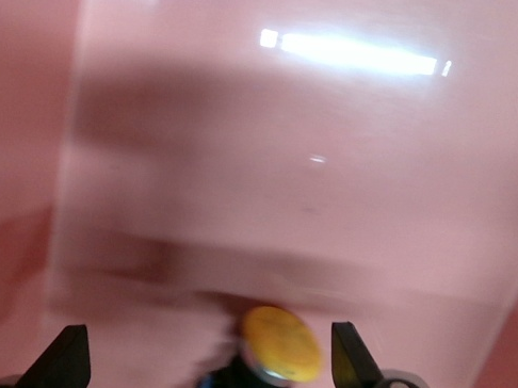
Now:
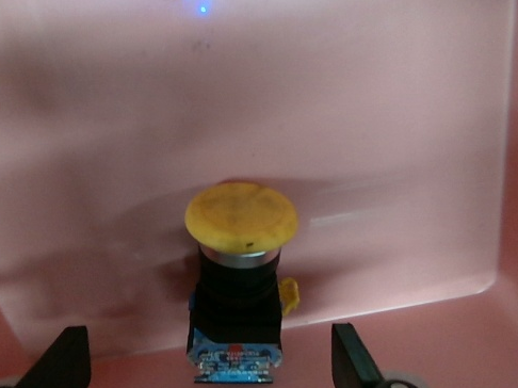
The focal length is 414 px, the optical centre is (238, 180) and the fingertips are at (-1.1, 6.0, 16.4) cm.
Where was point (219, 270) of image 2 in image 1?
[246, 372]
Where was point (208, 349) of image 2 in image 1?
out of view
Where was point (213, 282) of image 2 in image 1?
[237, 380]
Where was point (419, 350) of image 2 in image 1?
out of view
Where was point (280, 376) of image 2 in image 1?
out of view
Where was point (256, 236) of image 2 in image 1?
[292, 363]
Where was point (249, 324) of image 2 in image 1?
out of view
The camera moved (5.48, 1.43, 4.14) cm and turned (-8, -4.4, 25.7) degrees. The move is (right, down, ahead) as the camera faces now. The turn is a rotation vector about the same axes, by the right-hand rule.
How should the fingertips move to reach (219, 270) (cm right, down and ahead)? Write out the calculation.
In image 1: (246, 372)
Lens distortion: small
Without the rotation = (246, 372) rotated by (8, 4.4, -25.7) degrees = (343, 281)
Disparity in x = 343 − 219 = 124 px
Pixels from centre = 343 − 238 = 105 px
Depth = (focal length × move right − pixels from centre × move ahead) / disparity = (414 × 5.48 − 105 × 4.14) / 124 = (2268.72 − 434.7) / 124 = 1834.02 / 124 = 14.8 cm
Right of the camera = (x − centre x) × depth / focal length = (219 − 238) × 14.8 / 414 = -0.7 cm
Down from the camera = (y − centre y) × depth / focal length = (270 − 180) × 14.8 / 414 = 3.2 cm
Offset = (right, down, depth) − fingertips = (-0.7, 3.2, 14.8) − (-1.1, 6.0, 16.4) = (0.4, -2.8, -1.6) cm
Between the fingers? no
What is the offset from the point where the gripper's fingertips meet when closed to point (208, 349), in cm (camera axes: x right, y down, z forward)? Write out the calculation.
In image 1: out of view, so can't triangulate
Depth ≈ 16.8 cm
Right of the camera = (x − centre x) × depth / focal length = (208 − 238) × 16.8 / 414 = -1.2 cm
Down from the camera = (y − centre y) × depth / focal length = (349 − 180) × 16.8 / 414 = 6.9 cm
Offset = (right, down, depth) − fingertips = (-1.2, 6.9, 16.8) − (-1.1, 6.0, 16.4) = (-0.1, 0.9, 0.4) cm
Between the fingers? yes
